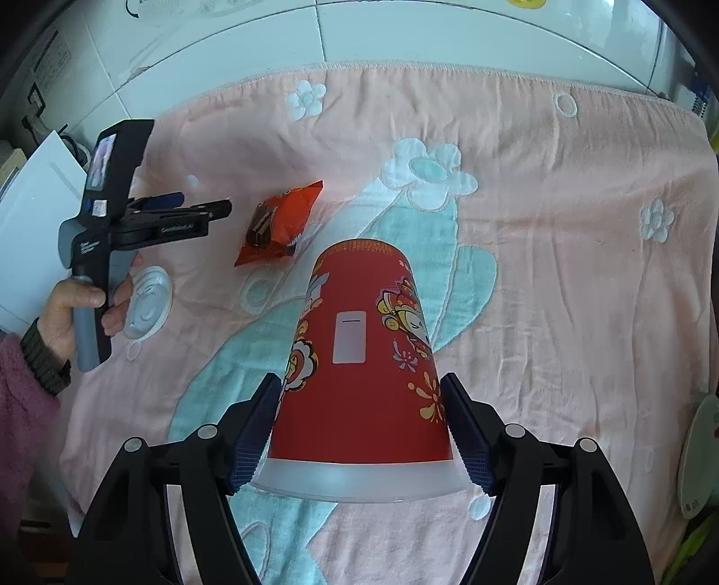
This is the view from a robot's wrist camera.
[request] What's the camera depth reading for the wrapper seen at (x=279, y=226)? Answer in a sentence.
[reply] The wrapper seen at (x=279, y=226) appears at a camera distance of 244 mm.
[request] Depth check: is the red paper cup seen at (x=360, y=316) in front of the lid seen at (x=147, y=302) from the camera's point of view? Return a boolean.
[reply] true
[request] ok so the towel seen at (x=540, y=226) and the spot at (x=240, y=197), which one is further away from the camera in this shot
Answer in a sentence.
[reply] Of the towel seen at (x=540, y=226) and the spot at (x=240, y=197), the one with the larger depth is the spot at (x=240, y=197).
